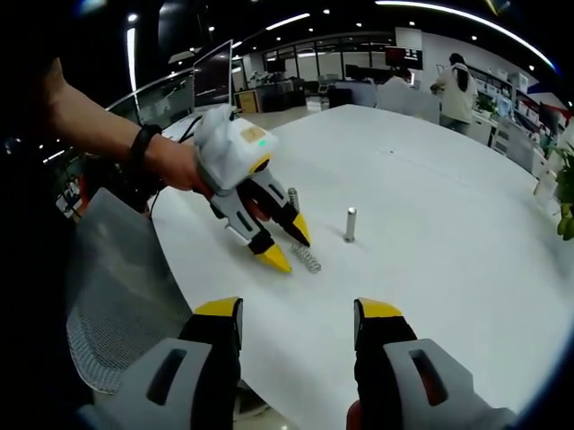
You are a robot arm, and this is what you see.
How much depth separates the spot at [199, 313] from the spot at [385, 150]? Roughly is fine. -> 41 centimetres
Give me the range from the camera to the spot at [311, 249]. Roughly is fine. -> 27 centimetres
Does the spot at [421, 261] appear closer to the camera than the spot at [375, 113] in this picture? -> yes
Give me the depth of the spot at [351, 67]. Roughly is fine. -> 377 centimetres
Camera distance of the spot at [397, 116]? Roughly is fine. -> 78 centimetres
